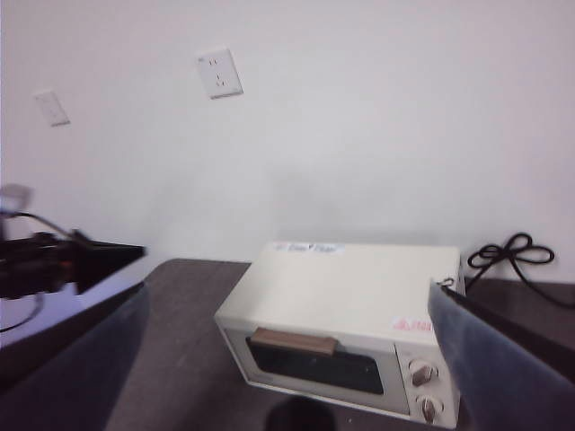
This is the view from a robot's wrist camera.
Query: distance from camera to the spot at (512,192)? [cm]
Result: ~74.8cm.
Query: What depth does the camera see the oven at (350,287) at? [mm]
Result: ~629mm.
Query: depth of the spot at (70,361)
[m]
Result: ~0.083m.
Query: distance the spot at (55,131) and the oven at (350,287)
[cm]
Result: ~100.0cm.
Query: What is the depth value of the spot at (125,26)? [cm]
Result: ~88.2cm.
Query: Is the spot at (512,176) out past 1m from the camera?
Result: No.
